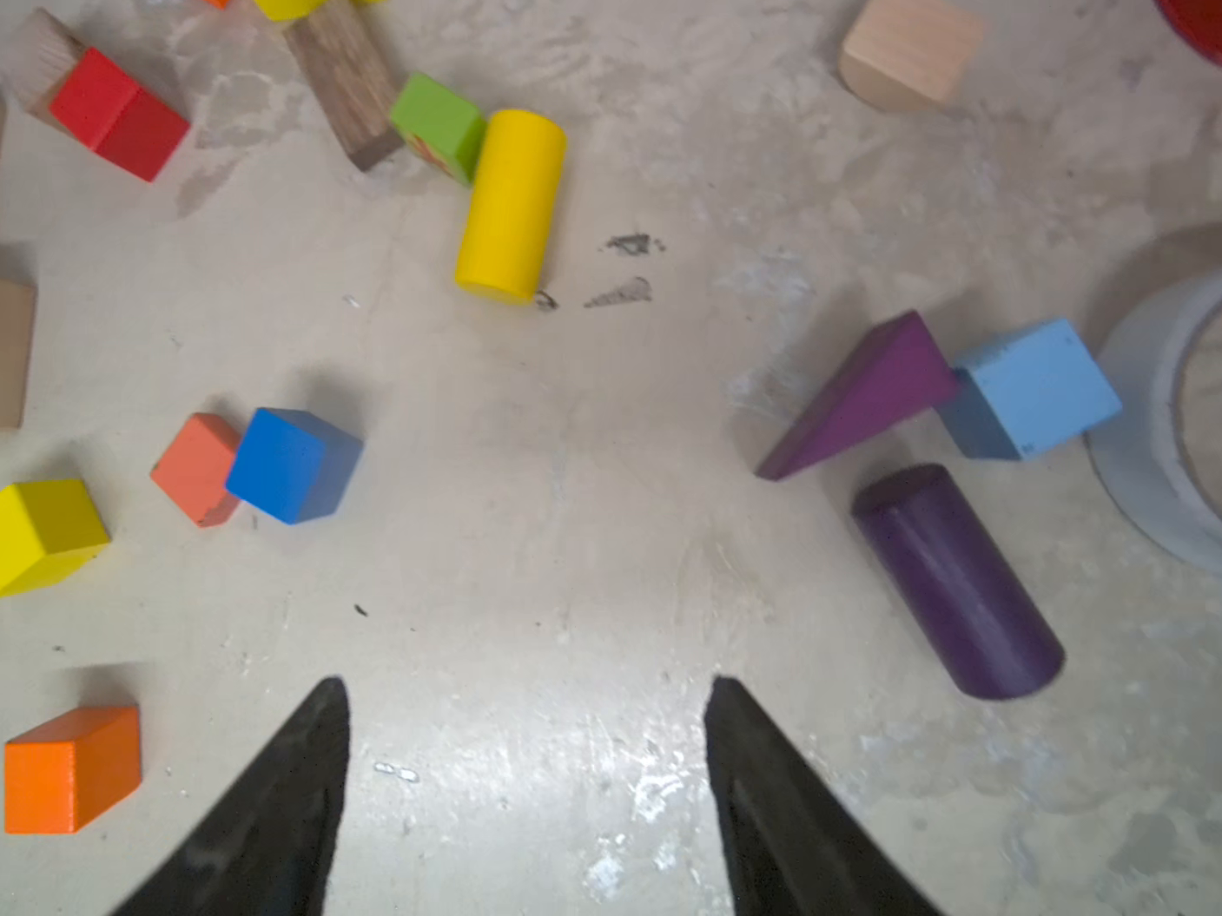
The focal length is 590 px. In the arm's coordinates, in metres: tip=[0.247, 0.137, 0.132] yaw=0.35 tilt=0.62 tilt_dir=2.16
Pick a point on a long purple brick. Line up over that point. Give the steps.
Long purple brick: at (895, 378)
Going straight down, the gripper lands at: (588, 587)
Offset right in the picture ~ 0.095 m
Offset up in the picture ~ 0.065 m
Picture right, in the arm's axes = (cos(yaw), sin(yaw)) = (cos(0.35), sin(0.35)) = (0.939, 0.343)
Picture up, in the arm's axes = (-sin(yaw), cos(yaw)) = (-0.343, 0.939)
Move = offset right * picture right + offset up * picture up = 0.095 * (0.939, 0.343) + 0.065 * (-0.343, 0.939) = (0.067, 0.094) m
New position = tip + move = (0.247, 0.137) + (0.067, 0.094) = (0.314, 0.231) m
Length of the move = sqrt(0.067**2 + 0.094**2) = 0.115 m
Lined up already (within 0.02 m)? 0.115 >= 0.02, so no
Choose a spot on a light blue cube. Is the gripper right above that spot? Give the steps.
Light blue cube: at (1033, 397)
Going straight down, the gripper lands at: (588, 587)
Offset right in the picture ~ 0.132 m
Offset up in the picture ~ 0.059 m
Picture right, in the arm's axes = (cos(yaw), sin(yaw)) = (cos(0.35), sin(0.35)) = (0.939, 0.343)
Picture up, in the arm's axes = (-sin(yaw), cos(yaw)) = (-0.343, 0.939)
Move = offset right * picture right + offset up * picture up = 0.132 * (0.939, 0.343) + 0.059 * (-0.343, 0.939) = (0.104, 0.101) m
New position = tip + move = (0.247, 0.137) + (0.104, 0.101) = (0.351, 0.238) m
Length of the move = sqrt(0.104**2 + 0.101**2) = 0.145 m
Lined up (within 0.02 m)? 0.145 >= 0.02, so no
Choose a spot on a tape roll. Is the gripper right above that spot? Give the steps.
Tape roll: at (1184, 519)
Going straight down, the gripper lands at: (588, 587)
Offset right in the picture ~ 0.175 m
Offset up in the picture ~ 0.027 m
Picture right, in the arm's axes = (cos(yaw), sin(yaw)) = (cos(0.35), sin(0.35)) = (0.939, 0.343)
Picture up, in the arm's axes = (-sin(yaw), cos(yaw)) = (-0.343, 0.939)
Move = offset right * picture right + offset up * picture up = 0.175 * (0.939, 0.343) + 0.027 * (-0.343, 0.939) = (0.155, 0.085) m
New position = tip + move = (0.247, 0.137) + (0.155, 0.085) = (0.402, 0.222) m
Length of the move = sqrt(0.155**2 + 0.085**2) = 0.177 m
Lined up (within 0.02 m)? 0.177 >= 0.02, so no
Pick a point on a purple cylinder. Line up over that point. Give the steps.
Purple cylinder: at (993, 639)
Going straight down, the gripper lands at: (588, 587)
Offset right in the picture ~ 0.120 m
Offset up in the picture ~ -0.006 m
Picture right, in the arm's axes = (cos(yaw), sin(yaw)) = (cos(0.35), sin(0.35)) = (0.939, 0.343)
Picture up, in the arm's axes = (-sin(yaw), cos(yaw)) = (-0.343, 0.939)
Move = offset right * picture right + offset up * picture up = 0.120 * (0.939, 0.343) + (-0.006) * (-0.343, 0.939) = (0.115, 0.036) m
New position = tip + move = (0.247, 0.137) + (0.115, 0.036) = (0.362, 0.173) m
Length of the move = sqrt(0.115**2 + 0.036**2) = 0.121 m
Lined up already (within 0.02 m)? 0.121 >= 0.02, so no
